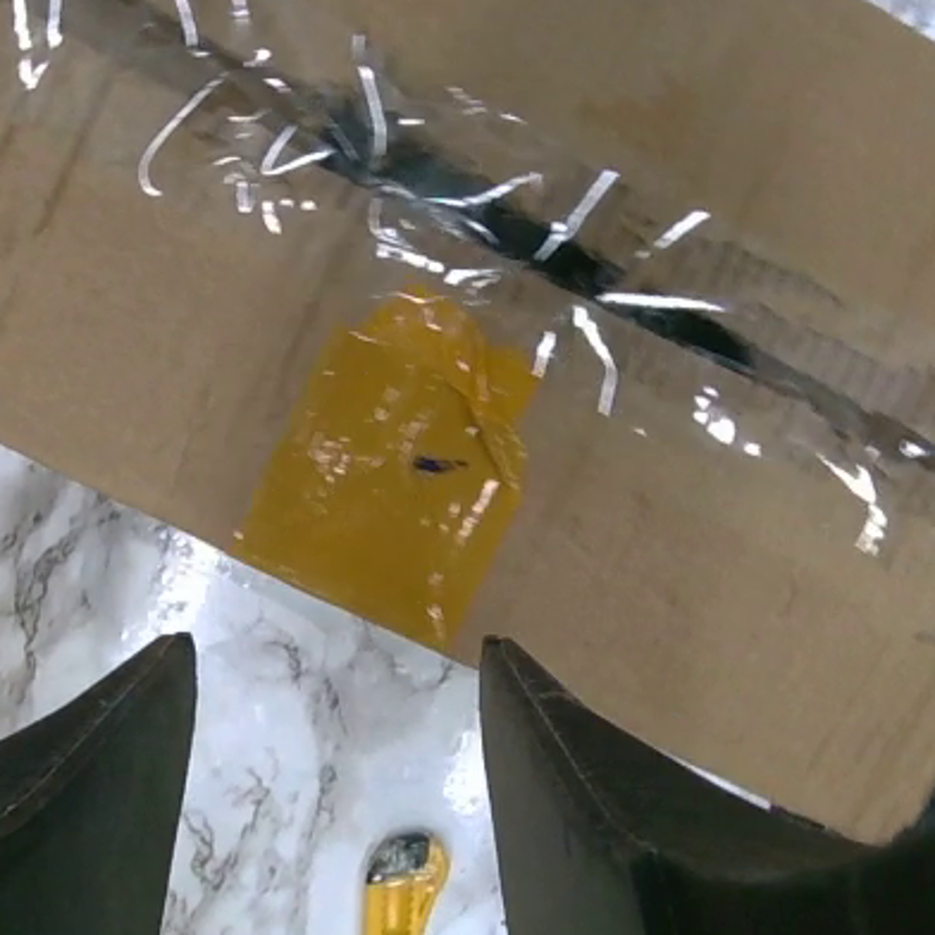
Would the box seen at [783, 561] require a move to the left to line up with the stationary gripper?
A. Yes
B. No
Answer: A. Yes
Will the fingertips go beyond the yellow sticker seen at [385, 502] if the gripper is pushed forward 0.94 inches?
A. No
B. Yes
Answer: A. No
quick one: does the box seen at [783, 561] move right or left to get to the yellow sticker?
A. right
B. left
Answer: B. left
